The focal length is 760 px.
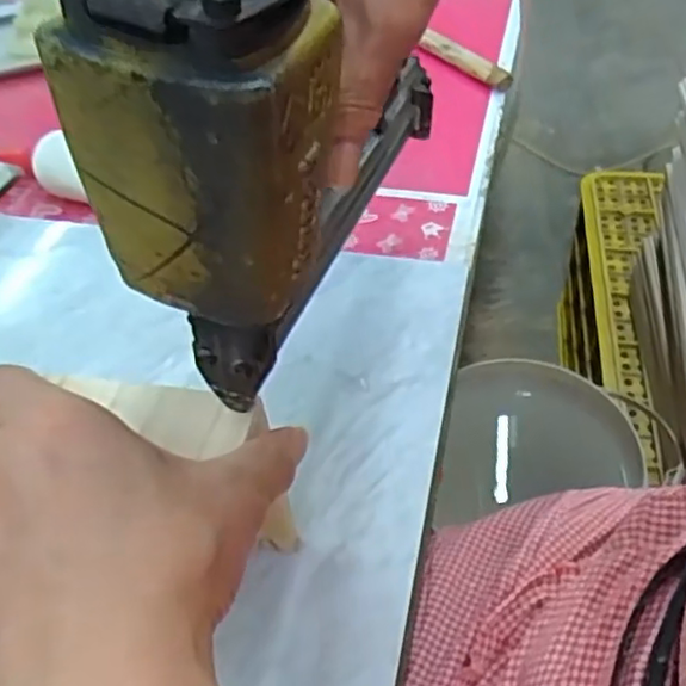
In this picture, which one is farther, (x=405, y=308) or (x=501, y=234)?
(x=501, y=234)

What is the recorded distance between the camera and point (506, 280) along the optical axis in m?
1.47

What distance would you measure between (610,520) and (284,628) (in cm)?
19.1

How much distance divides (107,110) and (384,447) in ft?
0.92

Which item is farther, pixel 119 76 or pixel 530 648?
pixel 530 648

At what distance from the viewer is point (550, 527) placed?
17.20 inches

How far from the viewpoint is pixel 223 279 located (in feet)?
0.74

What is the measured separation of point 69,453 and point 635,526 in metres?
0.27

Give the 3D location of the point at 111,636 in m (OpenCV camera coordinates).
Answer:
(-0.054, 0.070, 0.204)

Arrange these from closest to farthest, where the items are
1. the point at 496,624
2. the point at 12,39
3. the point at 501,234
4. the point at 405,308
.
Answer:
the point at 496,624
the point at 405,308
the point at 12,39
the point at 501,234

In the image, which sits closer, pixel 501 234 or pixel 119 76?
pixel 119 76

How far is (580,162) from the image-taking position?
1741 millimetres

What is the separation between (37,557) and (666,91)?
2255 mm

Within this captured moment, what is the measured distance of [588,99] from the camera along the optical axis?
1.97m

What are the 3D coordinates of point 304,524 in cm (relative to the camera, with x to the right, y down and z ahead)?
(-1.6, 9.1, 40.8)

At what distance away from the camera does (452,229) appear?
0.56 m

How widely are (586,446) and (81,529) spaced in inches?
28.72

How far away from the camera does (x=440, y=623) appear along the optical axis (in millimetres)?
417

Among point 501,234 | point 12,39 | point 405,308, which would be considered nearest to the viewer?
point 405,308

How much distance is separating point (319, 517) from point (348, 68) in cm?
24.3

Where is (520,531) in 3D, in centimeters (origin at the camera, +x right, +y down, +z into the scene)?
(10.6, 11.0, 44.7)

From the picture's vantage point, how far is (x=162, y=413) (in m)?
0.31

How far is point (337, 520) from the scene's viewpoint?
40.6cm
